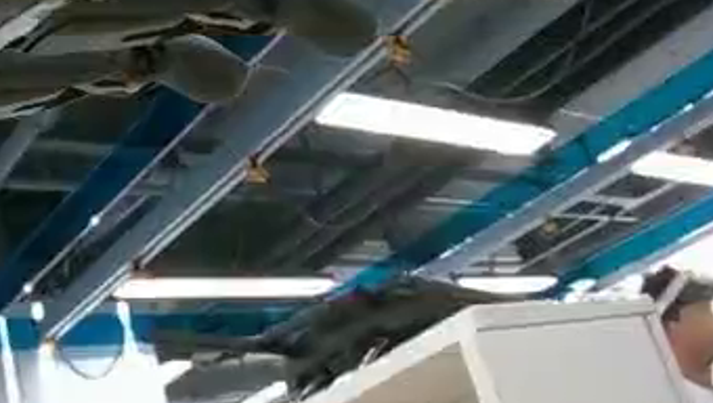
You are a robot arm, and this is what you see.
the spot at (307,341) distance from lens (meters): 0.73
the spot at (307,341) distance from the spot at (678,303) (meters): 1.57
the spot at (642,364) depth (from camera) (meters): 0.62
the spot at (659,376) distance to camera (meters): 0.62
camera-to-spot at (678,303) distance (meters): 2.08
